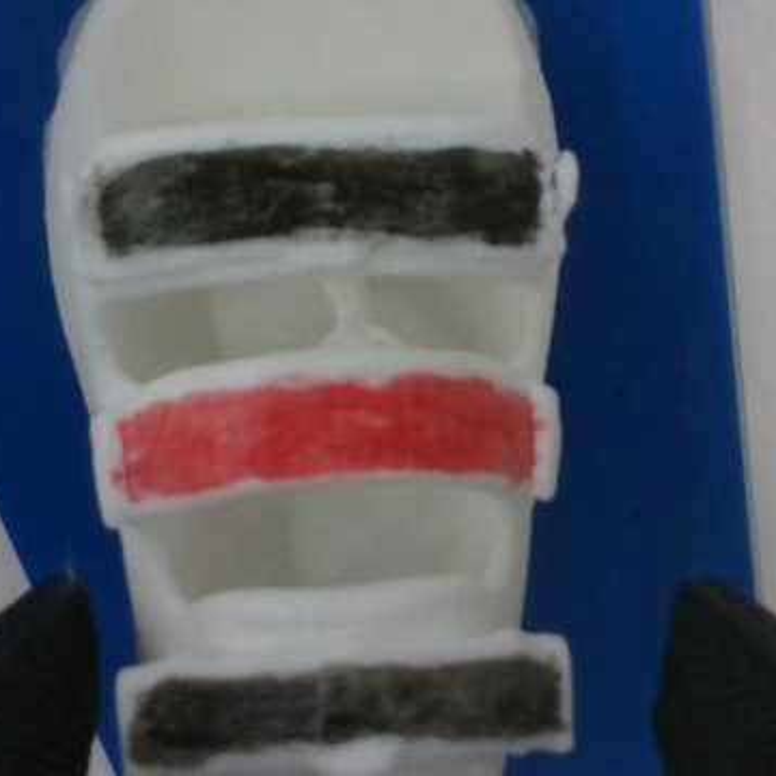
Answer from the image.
(1) Where is the shoe @ (x=320, y=432) left-right relative to the gripper fingers, and how far? Tell me briefly.
Solution: It's 7 mm left.
(2) What's the gripper-frame vertical offset between the gripper's line and the shoe @ (x=320, y=432)? Tell me briefly.
Solution: 36 mm up.
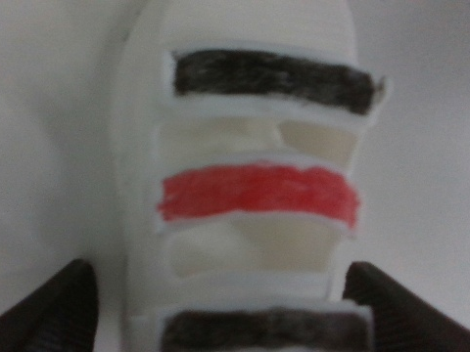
(3) What's the gripper-frame vertical offset between the gripper's line and the shoe @ (x=249, y=186)? Tell me briefly.
Solution: 44 mm up.
